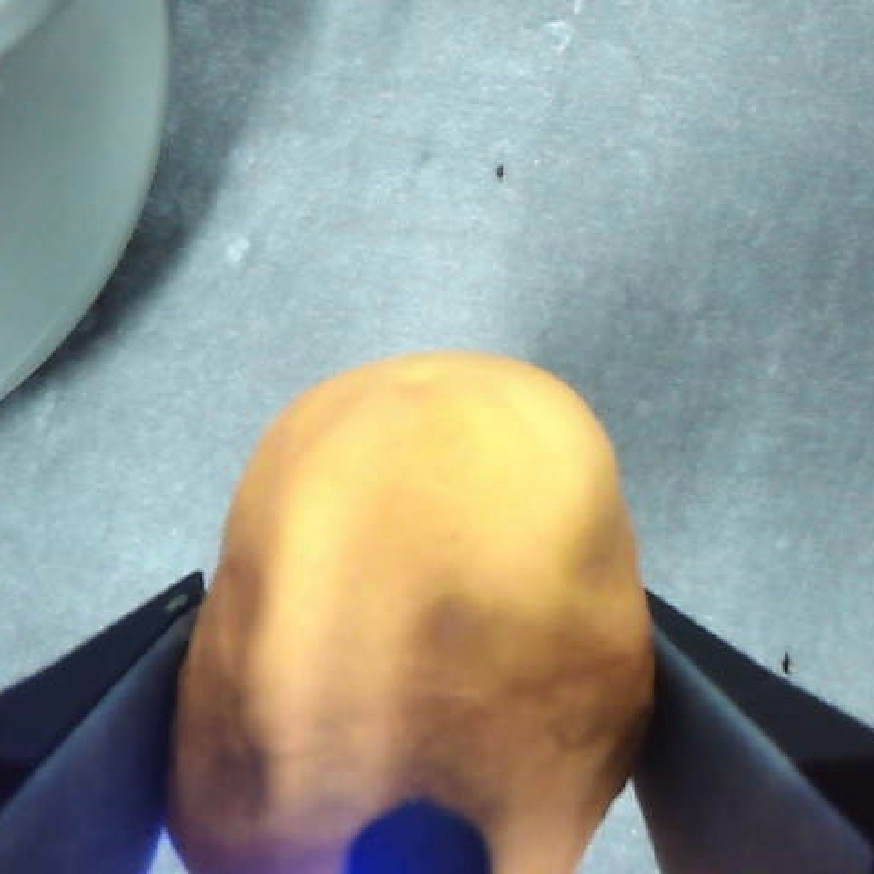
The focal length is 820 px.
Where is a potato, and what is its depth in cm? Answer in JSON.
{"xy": [421, 601], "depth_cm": 8.2}
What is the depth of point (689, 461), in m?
0.239
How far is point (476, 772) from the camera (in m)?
0.081
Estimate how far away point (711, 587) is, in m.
0.236
